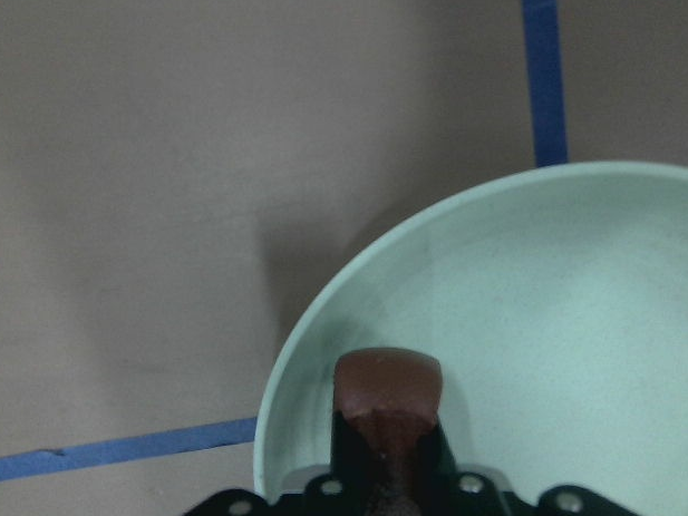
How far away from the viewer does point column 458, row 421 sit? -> 18.5 cm
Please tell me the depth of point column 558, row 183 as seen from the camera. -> 14.3 cm
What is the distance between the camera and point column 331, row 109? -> 15.8 cm
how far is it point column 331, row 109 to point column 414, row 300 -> 6.7 cm
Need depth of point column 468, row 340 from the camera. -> 17.6 cm
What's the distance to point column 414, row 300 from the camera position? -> 17.1 cm
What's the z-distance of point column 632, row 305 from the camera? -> 17.0 cm
